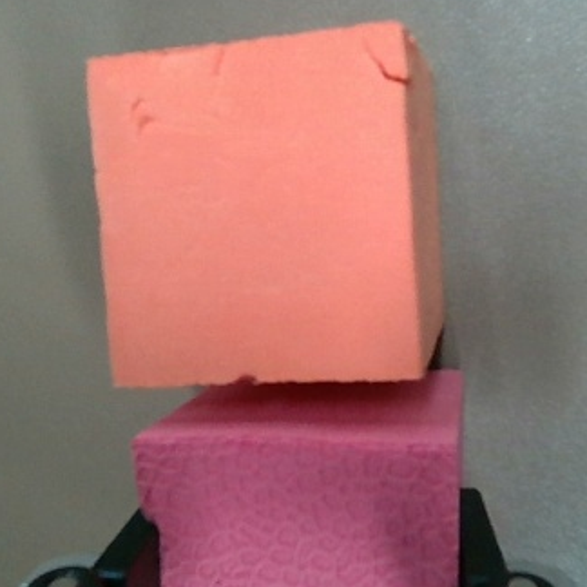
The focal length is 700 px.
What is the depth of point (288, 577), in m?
0.13
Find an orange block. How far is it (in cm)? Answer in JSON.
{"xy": [263, 225], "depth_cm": 12.5}
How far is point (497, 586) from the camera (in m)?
0.12
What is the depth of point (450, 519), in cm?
12.3
